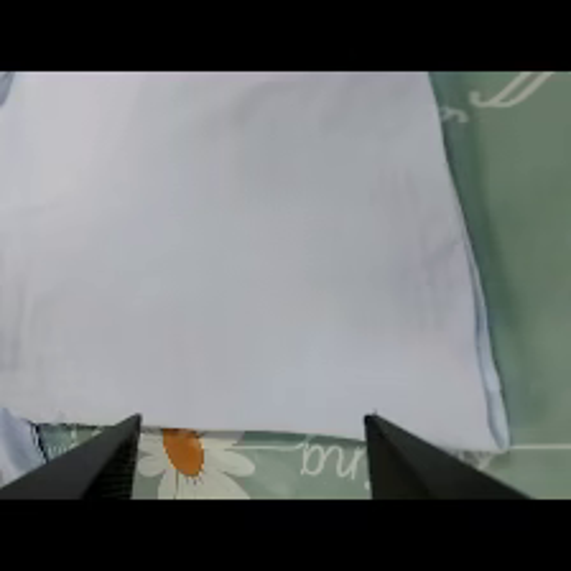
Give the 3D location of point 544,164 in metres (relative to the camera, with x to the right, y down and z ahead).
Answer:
(0.089, -0.046, 0.176)

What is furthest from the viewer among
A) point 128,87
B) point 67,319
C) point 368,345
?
point 67,319

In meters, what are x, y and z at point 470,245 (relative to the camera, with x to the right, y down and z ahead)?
(0.075, -0.024, 0.198)

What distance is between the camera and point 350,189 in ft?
0.74

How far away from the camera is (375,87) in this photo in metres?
0.21

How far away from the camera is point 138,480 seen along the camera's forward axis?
16.12 inches

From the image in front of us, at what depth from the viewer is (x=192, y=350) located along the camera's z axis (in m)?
0.33

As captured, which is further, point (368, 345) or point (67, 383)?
point (67, 383)

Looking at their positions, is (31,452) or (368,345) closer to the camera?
(368,345)

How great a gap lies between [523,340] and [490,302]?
0.02 metres

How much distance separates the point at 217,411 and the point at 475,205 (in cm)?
18.3

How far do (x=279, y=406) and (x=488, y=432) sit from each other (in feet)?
0.34

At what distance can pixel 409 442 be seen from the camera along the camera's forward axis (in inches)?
6.66

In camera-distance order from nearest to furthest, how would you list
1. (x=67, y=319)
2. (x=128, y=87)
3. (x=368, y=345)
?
(x=368, y=345), (x=128, y=87), (x=67, y=319)

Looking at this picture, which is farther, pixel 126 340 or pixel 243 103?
pixel 126 340

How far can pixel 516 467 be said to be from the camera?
0.676 feet

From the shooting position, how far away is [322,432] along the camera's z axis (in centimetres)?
27.0

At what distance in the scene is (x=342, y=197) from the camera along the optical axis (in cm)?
23.0

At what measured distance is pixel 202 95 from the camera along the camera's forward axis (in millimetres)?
271

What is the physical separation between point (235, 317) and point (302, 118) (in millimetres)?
103

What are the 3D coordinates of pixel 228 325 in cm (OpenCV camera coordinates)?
(-1.0, 0.4, 29.9)

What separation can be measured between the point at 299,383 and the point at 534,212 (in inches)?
5.05

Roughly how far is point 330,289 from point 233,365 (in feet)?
0.27
